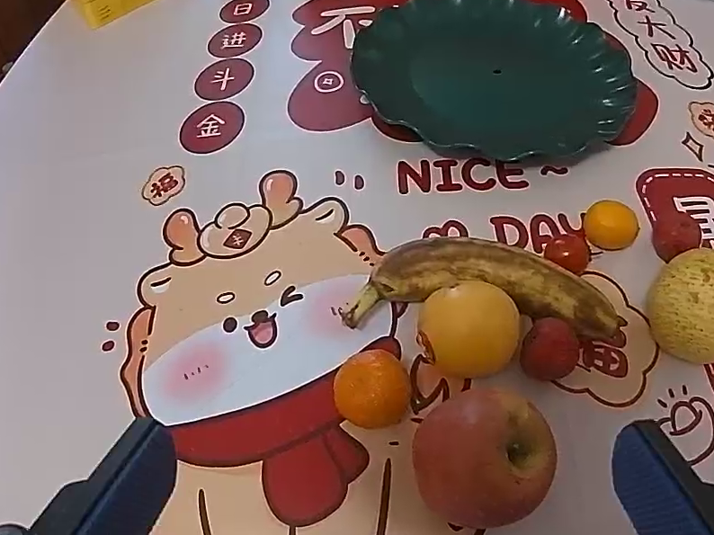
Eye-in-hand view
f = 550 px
2.6 cm wide hole, the red apple at 483,451 pass or not
No
What is the distance between the camera and the banana at 414,269?
31 cm
how far away is the yellow pear at 703,306 from the camera in this shot
26 cm
How far is the red apple at 483,451 from where the picture was taken?
23 cm
